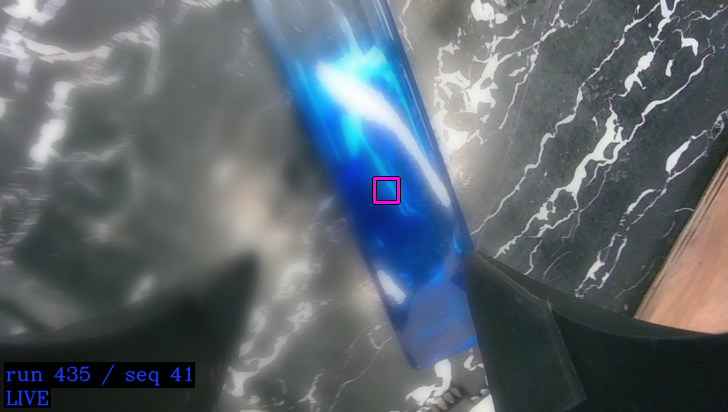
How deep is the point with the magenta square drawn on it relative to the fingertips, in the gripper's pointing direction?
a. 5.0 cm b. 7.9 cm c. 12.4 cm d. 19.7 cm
a
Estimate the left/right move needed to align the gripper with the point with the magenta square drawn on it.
Right 1.4 cm.
